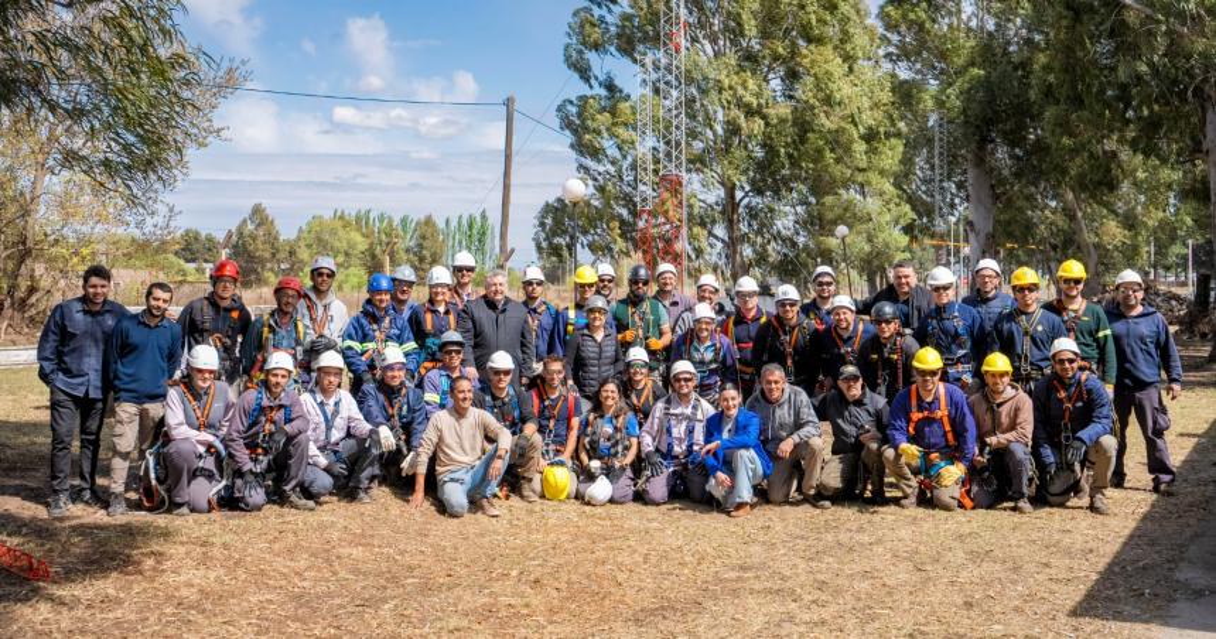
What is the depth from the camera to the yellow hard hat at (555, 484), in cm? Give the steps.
Opposite edges: (557, 464), (557, 501)
True size across the line of sight: about 32.0 cm
Apparent size = 501 - 464 = 37 px
Focal length: about 990 px
Distance from the camera = focal length * true size / apparent size = 990 * 32.0 / 37 = 856.2 cm
